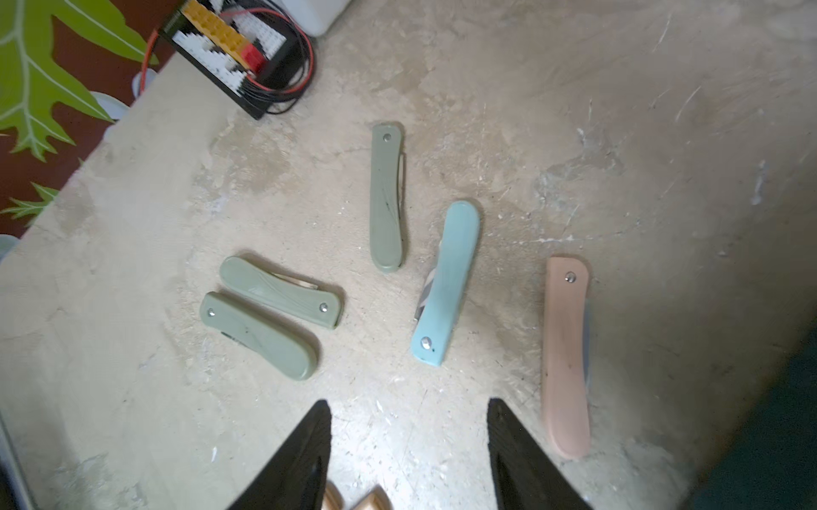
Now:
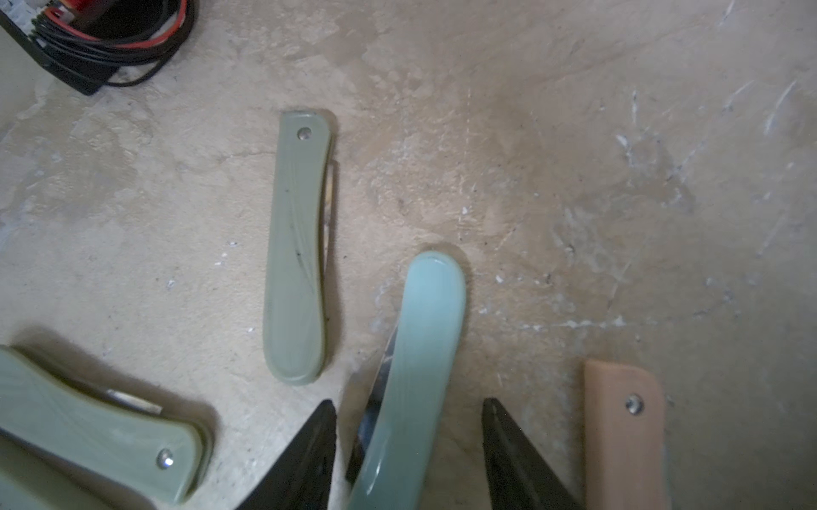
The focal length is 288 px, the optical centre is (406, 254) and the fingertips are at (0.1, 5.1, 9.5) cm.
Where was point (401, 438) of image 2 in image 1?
[443, 292]
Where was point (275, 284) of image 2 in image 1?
[374, 220]
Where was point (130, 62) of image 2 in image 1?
[284, 100]
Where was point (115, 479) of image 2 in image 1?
[298, 320]
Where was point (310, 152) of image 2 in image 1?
[391, 147]
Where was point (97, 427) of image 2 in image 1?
[289, 293]
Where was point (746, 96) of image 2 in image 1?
[665, 98]
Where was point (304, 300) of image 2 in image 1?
[391, 228]
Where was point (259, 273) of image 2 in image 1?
[363, 217]
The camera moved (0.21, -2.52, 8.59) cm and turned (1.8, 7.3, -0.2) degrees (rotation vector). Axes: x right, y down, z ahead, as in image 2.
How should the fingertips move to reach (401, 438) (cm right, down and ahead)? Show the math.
Match in image 1: (443, 292)
Lens distortion: small
Without the rotation = (443, 292) rotated by (-1.8, -7.3, 0.2) degrees = (406, 301)
Disparity in y = 301 − 438 = -137 px
Pixels from centre = 301 − 254 = 47 px
Depth = (focal length × move down − pixels from centre × move ahead) / disparity = (288 × (-2.52) − 47 × 8.59) / (-137) = (-725.76 − 403.73) / (-137) = -1129.49 / (-137) = 8.2 cm
Right of the camera ≈ -0.1 cm
Down from the camera ≈ 4.9 cm
Offset = (right, down, depth) − fingertips = (-0.1, 4.9, 8.2) − (0.1, 5.1, 9.5) = (-0.2, -0.2, -1.3) cm
Between the fingers? yes
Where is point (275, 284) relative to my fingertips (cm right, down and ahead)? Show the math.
Match in image 1: (374, 220)
Lens distortion: small
Without the rotation = (374, 220) rotated by (-1.8, -7.3, 0.2) degrees = (336, 228)
Disparity in x = 336 − 275 = 61 px
Pixels from centre = 336 − 406 = -70 px
Depth = (focal length × move right − pixels from centre × move ahead) / disparity = (288 × 0.21 − (-70) × 8.59) / 61 = (60.48 − (-601.3)) / 61 = 661.78 / 61 = 10.8 cm
Right of the camera = (x − centre x) × depth / focal length = (275 − 406) × 10.8 / 288 = -4.9 cm
Down from the camera = (y − centre y) × depth / focal length = (284 − 254) × 10.8 / 288 = 1.1 cm
Offset = (right, down, depth) − fingertips = (-4.9, 1.1, 10.8) − (0.1, 5.1, 9.5) = (-5.0, -4.0, 1.3) cm
Between the fingers? no
